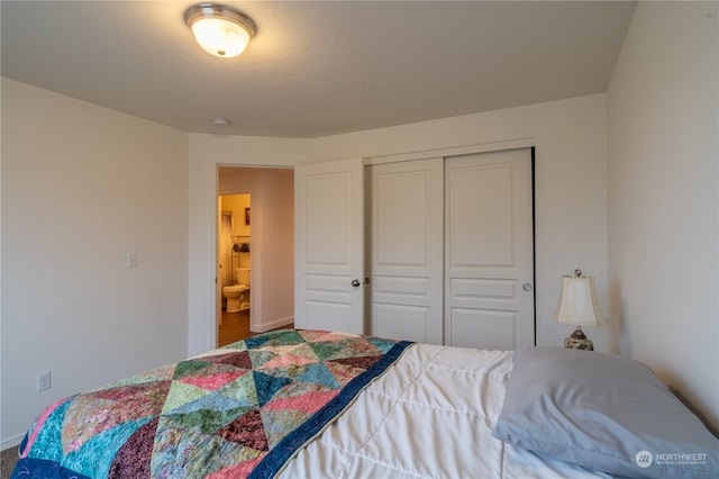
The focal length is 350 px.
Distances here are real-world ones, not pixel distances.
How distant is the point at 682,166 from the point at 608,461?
948 mm

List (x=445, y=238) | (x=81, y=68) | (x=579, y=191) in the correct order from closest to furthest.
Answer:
(x=81, y=68)
(x=579, y=191)
(x=445, y=238)

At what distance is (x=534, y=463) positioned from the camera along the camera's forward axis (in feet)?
2.74

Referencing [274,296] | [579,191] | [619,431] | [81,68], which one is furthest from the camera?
[274,296]

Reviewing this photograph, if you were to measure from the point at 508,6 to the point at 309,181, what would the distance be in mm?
2249

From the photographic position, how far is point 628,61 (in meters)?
1.81

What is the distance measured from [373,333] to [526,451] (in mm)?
2539

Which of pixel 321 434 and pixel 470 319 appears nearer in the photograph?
pixel 321 434

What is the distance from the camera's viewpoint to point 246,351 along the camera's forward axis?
5.49 ft

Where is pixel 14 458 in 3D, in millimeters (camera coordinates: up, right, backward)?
(-1307, -2067, -2115)

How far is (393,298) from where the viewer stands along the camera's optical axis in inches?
129

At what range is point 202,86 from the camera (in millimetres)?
2383

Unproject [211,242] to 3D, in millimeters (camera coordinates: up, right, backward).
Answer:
(-27, -1419, -3396)

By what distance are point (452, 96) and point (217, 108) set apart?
1.80 meters

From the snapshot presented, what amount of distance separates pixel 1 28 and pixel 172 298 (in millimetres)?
2203

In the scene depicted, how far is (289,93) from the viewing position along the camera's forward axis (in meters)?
2.52

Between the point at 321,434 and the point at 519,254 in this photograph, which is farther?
the point at 519,254

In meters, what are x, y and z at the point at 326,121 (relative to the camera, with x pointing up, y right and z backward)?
(1.03, -0.29, -3.10)

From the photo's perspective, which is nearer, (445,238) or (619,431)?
(619,431)

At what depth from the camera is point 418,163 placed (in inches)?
125

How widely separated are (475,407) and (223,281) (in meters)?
6.31

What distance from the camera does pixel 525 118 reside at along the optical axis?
9.08ft

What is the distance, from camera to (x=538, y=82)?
2.37 metres
